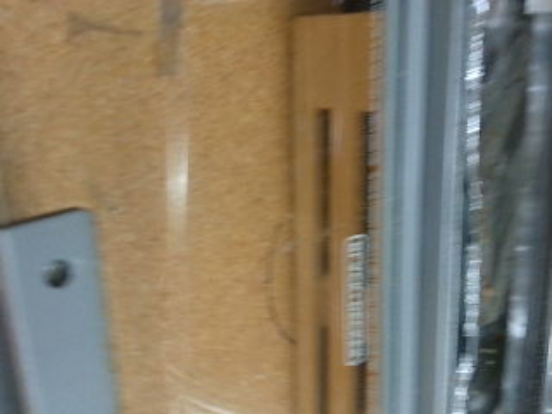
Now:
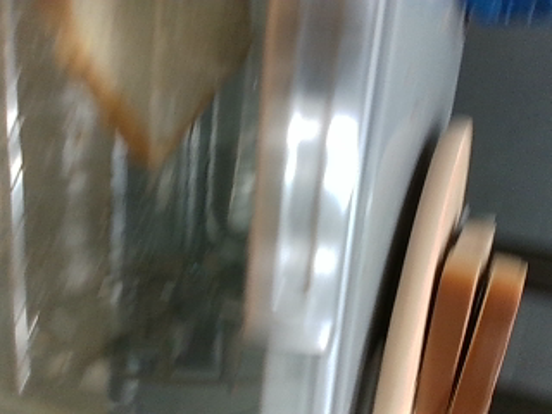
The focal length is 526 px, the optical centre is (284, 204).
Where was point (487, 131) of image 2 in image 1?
out of view
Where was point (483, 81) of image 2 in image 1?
out of view
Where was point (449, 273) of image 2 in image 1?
out of view
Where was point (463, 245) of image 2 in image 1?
out of view
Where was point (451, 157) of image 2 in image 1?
out of view
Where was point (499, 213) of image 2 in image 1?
out of view
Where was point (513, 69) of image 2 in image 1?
out of view
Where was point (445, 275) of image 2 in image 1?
out of view
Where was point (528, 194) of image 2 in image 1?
out of view
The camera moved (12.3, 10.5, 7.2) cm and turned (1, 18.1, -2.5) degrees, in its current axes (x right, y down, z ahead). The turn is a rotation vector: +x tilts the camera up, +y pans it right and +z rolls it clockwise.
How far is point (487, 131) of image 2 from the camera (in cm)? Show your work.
In image 1: out of view, so can't triangulate
Estimated depth ≈ 44.3 cm
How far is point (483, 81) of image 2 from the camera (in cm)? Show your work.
In image 1: out of view, so can't triangulate
Estimated depth ≈ 44.0 cm
